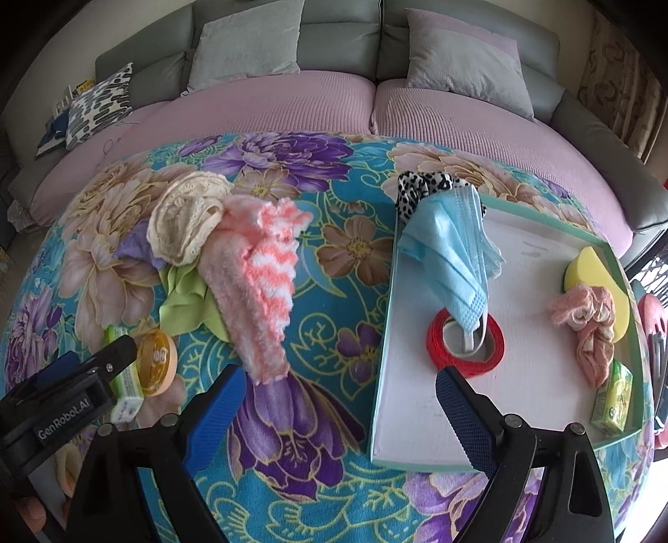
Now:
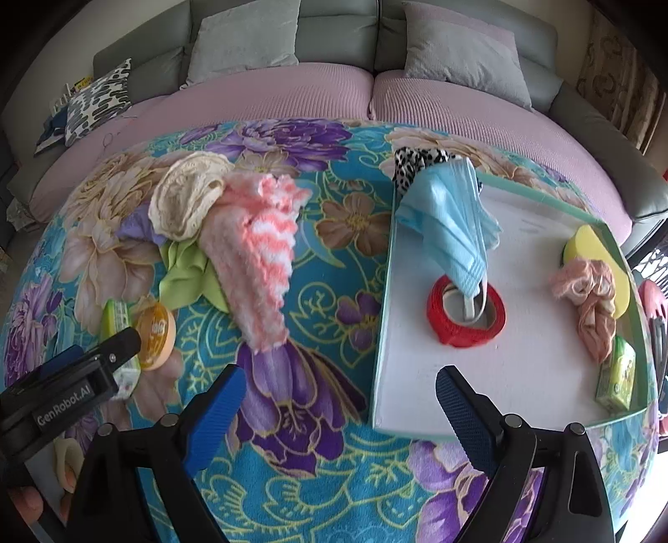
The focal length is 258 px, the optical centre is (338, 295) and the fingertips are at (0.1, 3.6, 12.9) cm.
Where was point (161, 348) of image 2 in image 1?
[163, 376]
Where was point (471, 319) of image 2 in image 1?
[470, 351]
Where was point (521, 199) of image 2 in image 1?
[524, 221]
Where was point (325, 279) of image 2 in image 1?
[326, 309]
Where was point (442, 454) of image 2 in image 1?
[437, 480]
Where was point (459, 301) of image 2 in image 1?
[459, 333]
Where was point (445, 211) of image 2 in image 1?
[448, 244]
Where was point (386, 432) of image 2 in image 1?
[384, 462]
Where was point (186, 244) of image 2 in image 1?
[185, 270]
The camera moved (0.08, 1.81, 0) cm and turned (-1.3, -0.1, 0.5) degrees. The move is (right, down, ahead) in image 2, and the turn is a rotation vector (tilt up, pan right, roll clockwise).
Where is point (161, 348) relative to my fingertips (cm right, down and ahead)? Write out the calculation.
Same point in image 1: (163, 376)
Lens distortion: too large to triangulate
Depth ~ 14.4 cm
Right of the camera ~ -12.2 cm
Down from the camera ~ 3.6 cm
From the fingertips = (right, down, depth) - fingertips = (-12.2, 3.6, 14.4) - (0.1, 3.6, 12.9) = (-12.3, 0.0, 1.5) cm
Between the fingers? no
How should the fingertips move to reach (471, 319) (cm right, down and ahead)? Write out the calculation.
Same point in image 1: (470, 351)
Lens distortion: too large to triangulate
Depth ~ 15.8 cm
Right of the camera ~ 9.0 cm
Down from the camera ~ 1.7 cm
From the fingertips = (right, down, depth) - fingertips = (9.0, 1.7, 15.8) - (0.1, 3.6, 12.9) = (8.9, -1.9, 2.9) cm
Between the fingers? no
